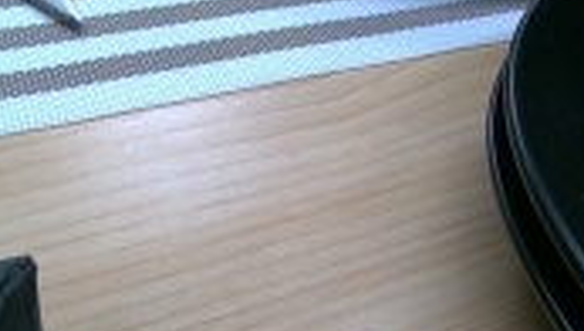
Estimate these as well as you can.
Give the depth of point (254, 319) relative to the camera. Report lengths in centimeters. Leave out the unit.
15.2
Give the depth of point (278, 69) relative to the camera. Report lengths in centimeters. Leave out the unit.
21.8
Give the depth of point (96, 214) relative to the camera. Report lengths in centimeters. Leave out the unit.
17.1
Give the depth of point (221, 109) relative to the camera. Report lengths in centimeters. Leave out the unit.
20.2
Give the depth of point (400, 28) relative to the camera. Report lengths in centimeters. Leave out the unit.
23.9
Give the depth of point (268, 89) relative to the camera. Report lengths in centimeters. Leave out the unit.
21.0
